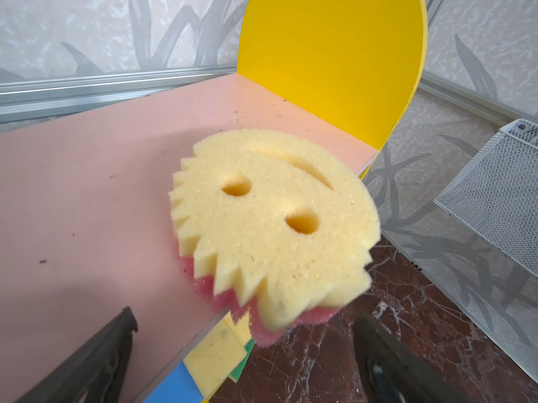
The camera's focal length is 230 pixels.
The approach-axis offset between the TCP and the smiley sponge is 2.5 cm.
The approach-axis offset between the TCP and the pink top board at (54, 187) is 7.3 cm.
To center on the smiley sponge, the arm must translate right.
The end effector points straight at the pink top board after shifting 11.6 cm left and 2.5 cm up.
In the gripper's frame, the smiley sponge sits relative to its pointing line, up or down, at 3.2 cm up.
